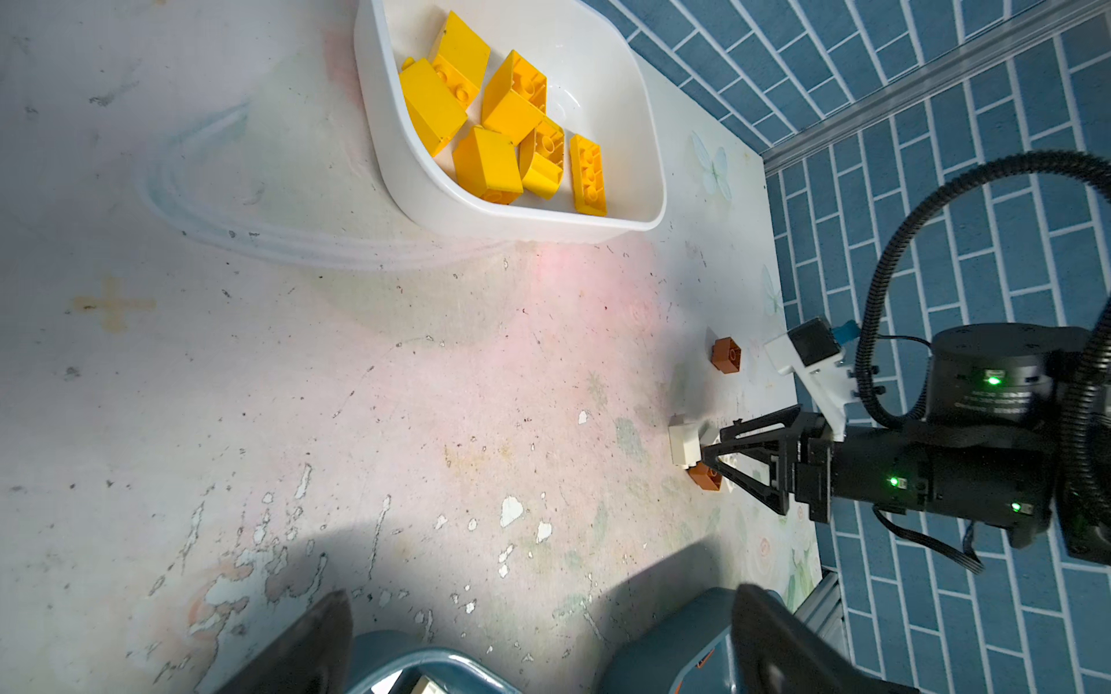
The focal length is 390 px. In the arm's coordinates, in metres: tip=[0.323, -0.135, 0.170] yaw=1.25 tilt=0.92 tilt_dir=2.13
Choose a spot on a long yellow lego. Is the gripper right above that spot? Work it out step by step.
Long yellow lego: pixel (460, 51)
Spot straight below the gripper: (348, 526)
Offset right in the image: about 0.035 m
Offset up in the image: about 0.280 m
Image right, in the arm's axes = (cos(yaw), sin(yaw)) = (cos(1.25), sin(1.25)) = (0.315, 0.949)
Image up, in the arm's axes = (-sin(yaw), cos(yaw)) = (-0.949, 0.315)
Move = offset right * image right + offset up * image up = 0.035 * (0.315, 0.949) + 0.280 * (-0.949, 0.315) = (-0.255, 0.121) m
New position = tip + move = (0.323, -0.135) + (-0.255, 0.121) = (0.068, -0.014) m
Distance to move = sqrt((-0.255)^2 + 0.121^2) = 0.282 m
Lined up (within 0.02 m)? 0.282 >= 0.02, so no
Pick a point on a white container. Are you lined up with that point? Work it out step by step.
White container: pixel (557, 32)
Spot straight below the gripper: (348, 526)
Offset right in the image: about 0.113 m
Offset up in the image: about 0.345 m
Image right, in the arm's axes = (cos(yaw), sin(yaw)) = (cos(1.25), sin(1.25)) = (0.315, 0.949)
Image up, in the arm's axes = (-sin(yaw), cos(yaw)) = (-0.949, 0.315)
Move = offset right * image right + offset up * image up = 0.113 * (0.315, 0.949) + 0.345 * (-0.949, 0.315) = (-0.292, 0.216) m
New position = tip + move = (0.323, -0.135) + (-0.292, 0.216) = (0.031, 0.081) m
Distance to move = sqrt((-0.292)^2 + 0.216^2) = 0.363 m
Lined up (within 0.02 m)? 0.363 >= 0.02, so no
